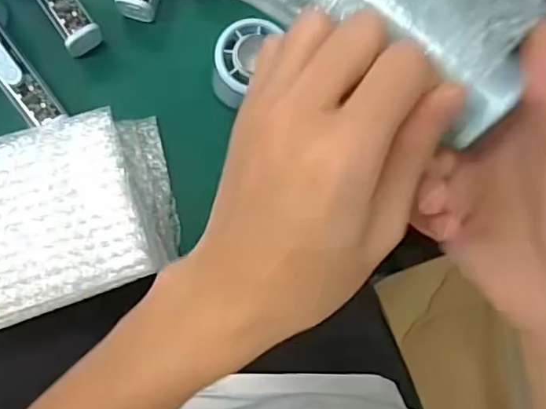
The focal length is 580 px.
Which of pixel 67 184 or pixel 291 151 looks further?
pixel 67 184

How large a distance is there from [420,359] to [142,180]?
0.58 meters

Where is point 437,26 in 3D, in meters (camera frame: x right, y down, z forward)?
(0.063, -0.069, 0.228)

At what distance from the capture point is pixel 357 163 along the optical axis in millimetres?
193

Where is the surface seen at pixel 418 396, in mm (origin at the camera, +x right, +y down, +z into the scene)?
(204, 275, 867)

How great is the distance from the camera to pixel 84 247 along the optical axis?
40.2 centimetres

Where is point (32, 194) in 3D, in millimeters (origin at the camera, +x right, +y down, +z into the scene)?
(-173, -7, 397)

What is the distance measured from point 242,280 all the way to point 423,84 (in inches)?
3.86

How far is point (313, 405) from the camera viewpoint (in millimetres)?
473

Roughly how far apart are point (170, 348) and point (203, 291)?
0.03 metres

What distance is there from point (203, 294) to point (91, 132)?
214 mm

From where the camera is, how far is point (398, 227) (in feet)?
0.74

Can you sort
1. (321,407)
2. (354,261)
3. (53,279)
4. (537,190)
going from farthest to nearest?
1. (321,407)
2. (53,279)
3. (537,190)
4. (354,261)

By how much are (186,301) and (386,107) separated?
0.11 meters

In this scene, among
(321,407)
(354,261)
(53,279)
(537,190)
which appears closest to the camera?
(354,261)

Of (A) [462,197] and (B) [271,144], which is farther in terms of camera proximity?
(A) [462,197]

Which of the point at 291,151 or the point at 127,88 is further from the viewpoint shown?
the point at 127,88

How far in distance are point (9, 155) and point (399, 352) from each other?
0.65 meters

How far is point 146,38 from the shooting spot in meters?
0.48

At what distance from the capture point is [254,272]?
0.22 metres

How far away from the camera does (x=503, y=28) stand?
0.22 m

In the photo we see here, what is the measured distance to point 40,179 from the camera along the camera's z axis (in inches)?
15.68

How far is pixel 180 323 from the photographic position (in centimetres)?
23.6
